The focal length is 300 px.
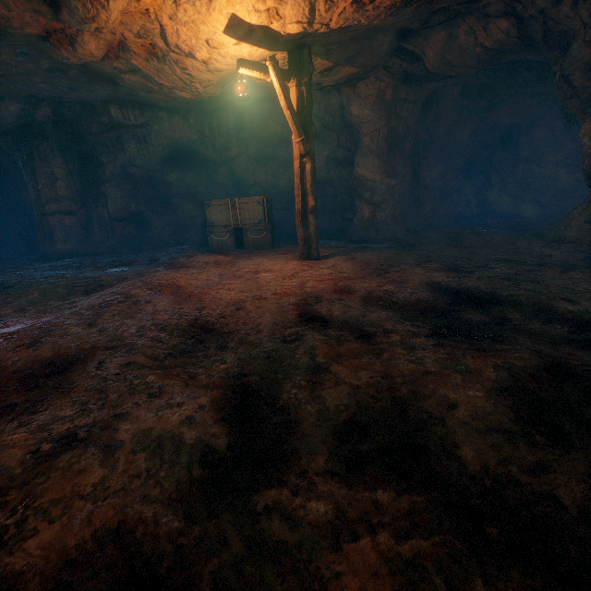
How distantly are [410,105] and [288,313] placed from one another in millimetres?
9307

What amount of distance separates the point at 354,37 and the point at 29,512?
9101mm

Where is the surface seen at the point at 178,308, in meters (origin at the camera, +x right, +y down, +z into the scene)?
(-1.73, 0.20, 4.38)

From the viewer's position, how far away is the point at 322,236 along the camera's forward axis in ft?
40.3

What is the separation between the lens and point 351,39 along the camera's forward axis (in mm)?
6785

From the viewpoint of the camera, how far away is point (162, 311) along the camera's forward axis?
4316mm

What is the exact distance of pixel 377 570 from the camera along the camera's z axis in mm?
1220

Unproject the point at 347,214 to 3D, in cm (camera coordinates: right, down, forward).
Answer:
(219, -339, 1238)

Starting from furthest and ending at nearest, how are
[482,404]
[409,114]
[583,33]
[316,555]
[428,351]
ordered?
[409,114], [583,33], [428,351], [482,404], [316,555]

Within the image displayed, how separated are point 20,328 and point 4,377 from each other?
1476mm

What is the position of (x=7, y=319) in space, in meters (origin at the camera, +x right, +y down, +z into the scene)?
(-4.43, 0.36, 4.55)

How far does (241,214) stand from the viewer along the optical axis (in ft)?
33.0

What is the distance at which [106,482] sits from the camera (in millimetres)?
1653

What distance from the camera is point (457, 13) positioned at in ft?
21.4

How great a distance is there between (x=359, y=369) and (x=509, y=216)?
16524 mm

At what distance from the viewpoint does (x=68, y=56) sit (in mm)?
6043

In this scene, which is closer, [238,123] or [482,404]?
[482,404]

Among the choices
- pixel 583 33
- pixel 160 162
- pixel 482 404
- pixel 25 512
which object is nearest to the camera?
pixel 25 512

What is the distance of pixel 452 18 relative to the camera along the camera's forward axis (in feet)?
22.0

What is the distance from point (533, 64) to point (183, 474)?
13768 mm

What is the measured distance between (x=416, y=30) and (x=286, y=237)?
7856 millimetres

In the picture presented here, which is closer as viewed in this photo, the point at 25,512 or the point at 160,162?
the point at 25,512

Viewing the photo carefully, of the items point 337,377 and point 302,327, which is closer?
point 337,377
